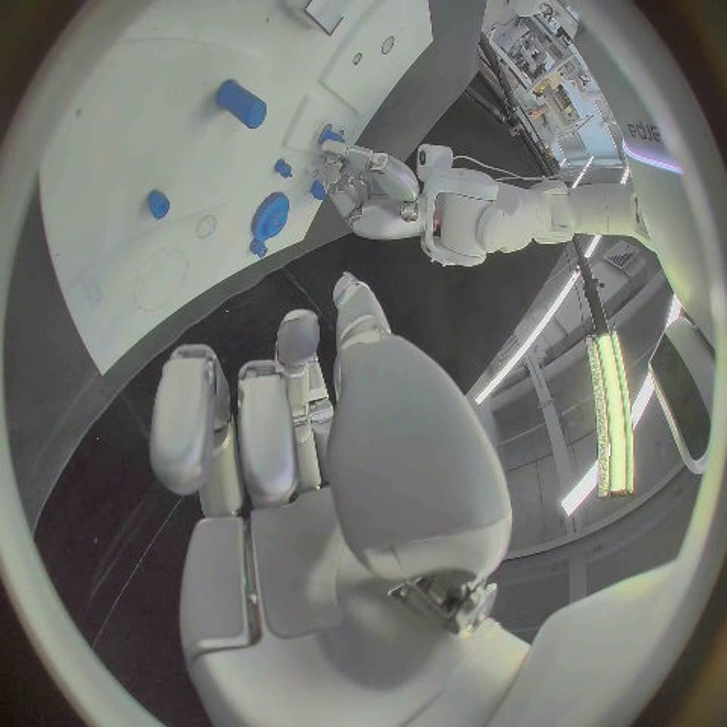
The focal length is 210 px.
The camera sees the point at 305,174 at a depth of 0.240 m.
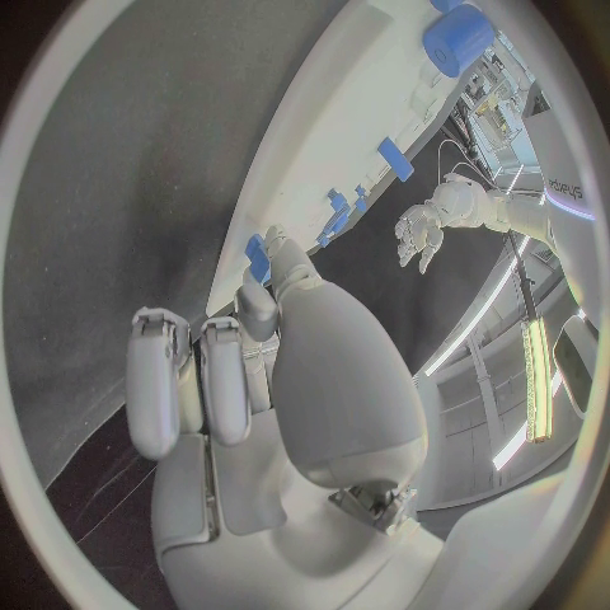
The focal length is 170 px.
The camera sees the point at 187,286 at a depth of 0.110 m.
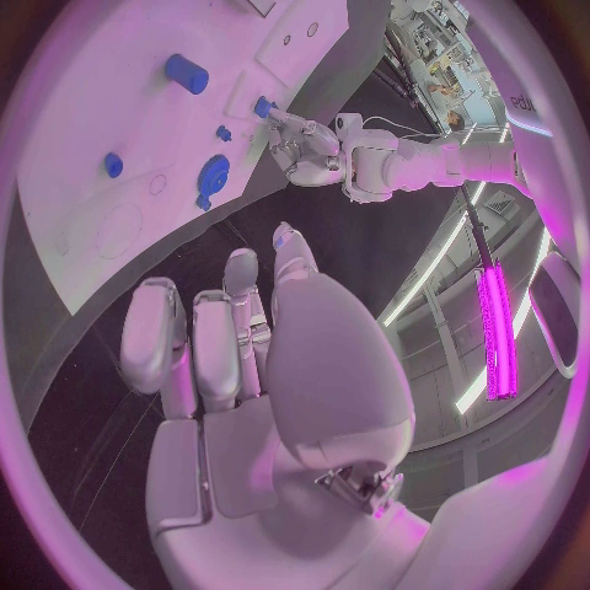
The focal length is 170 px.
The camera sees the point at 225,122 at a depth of 0.165 m.
